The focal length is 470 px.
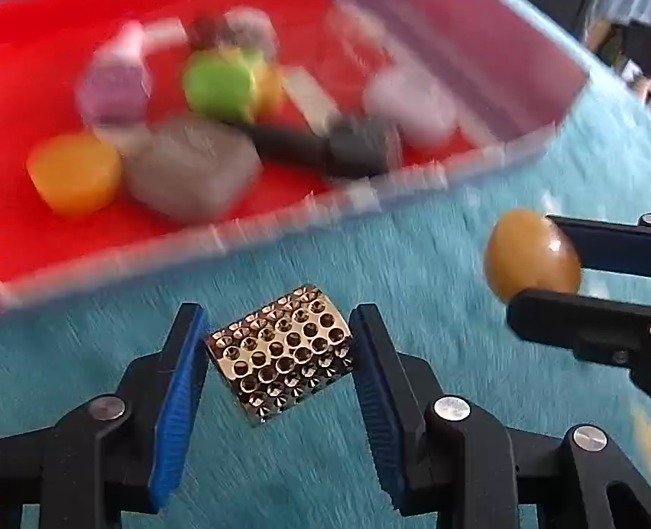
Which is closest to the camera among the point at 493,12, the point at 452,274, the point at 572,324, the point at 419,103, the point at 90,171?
the point at 572,324

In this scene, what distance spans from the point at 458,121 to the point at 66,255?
0.742ft

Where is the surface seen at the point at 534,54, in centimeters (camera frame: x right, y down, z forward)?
(12.6, -11.7, 23.7)

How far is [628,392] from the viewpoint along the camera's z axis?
0.187 m

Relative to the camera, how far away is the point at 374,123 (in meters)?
0.217

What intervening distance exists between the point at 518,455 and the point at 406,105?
0.620 feet

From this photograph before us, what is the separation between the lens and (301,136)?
0.677 feet

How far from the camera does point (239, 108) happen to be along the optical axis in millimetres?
203

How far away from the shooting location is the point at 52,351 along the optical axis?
0.144 m

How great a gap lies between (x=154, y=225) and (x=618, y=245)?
178mm

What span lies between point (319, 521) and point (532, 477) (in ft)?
0.289

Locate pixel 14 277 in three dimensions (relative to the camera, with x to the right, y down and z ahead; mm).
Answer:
(-115, 8, 150)

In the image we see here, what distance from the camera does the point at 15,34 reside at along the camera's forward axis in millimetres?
222

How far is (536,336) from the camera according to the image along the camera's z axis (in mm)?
141

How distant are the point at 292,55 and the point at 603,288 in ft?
0.745

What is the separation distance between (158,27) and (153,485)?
282mm

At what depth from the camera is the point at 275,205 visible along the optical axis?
0.200 meters

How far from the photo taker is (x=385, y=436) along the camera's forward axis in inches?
3.30

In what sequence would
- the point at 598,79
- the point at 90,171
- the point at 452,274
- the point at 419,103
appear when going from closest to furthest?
1. the point at 90,171
2. the point at 452,274
3. the point at 419,103
4. the point at 598,79

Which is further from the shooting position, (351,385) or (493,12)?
(493,12)

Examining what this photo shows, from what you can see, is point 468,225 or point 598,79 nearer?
point 468,225

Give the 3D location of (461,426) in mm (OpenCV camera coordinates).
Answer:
(24, 29, 76)
